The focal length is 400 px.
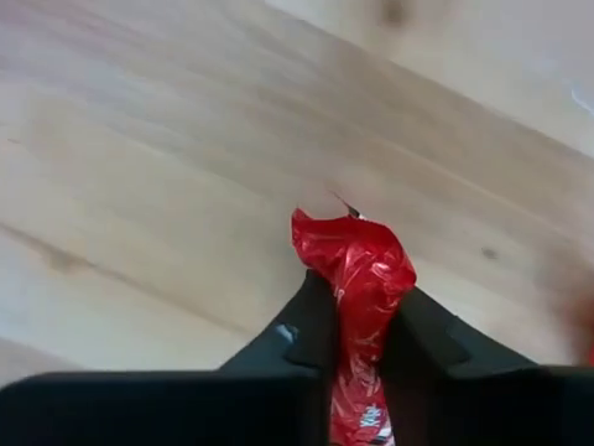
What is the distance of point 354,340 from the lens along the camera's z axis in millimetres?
87

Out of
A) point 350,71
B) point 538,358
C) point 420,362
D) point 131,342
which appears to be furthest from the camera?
point 131,342

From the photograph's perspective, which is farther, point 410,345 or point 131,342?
point 131,342

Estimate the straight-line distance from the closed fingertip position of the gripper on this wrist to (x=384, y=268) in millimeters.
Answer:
21

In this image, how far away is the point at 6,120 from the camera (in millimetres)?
113

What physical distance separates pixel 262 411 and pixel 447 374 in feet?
0.113

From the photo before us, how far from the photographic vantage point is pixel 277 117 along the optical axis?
10.0cm

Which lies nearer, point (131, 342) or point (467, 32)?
point (467, 32)

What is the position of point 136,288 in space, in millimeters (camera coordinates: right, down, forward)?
(-51, 21, 131)

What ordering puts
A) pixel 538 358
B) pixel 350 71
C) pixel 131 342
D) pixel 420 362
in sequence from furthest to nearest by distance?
pixel 131 342 > pixel 538 358 > pixel 350 71 > pixel 420 362

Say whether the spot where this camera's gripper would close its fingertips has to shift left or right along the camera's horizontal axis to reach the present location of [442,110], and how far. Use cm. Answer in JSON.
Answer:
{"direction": "right", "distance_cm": 1.7}

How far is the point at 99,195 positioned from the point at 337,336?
8.0 cm

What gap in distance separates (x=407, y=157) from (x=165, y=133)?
0.063 metres

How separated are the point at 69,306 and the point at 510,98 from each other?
0.480ft

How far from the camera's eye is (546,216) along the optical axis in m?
0.100

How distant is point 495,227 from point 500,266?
1.3 cm

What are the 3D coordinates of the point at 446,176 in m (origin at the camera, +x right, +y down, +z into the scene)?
(0.038, -0.012, 0.100)

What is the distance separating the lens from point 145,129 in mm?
108

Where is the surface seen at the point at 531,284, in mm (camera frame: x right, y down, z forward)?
(66, 17, 109)

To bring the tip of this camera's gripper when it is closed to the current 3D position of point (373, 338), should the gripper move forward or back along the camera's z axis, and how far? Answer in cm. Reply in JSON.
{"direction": "back", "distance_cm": 2.1}

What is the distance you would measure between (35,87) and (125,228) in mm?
43

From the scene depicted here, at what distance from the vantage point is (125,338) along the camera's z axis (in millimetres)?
142

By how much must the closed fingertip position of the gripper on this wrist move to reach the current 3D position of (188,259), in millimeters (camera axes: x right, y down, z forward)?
(-50, -7, 15)

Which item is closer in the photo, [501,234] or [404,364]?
[404,364]

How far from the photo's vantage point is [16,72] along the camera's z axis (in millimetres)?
107

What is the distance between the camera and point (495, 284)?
11.0 centimetres

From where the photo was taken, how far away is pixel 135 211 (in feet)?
0.390
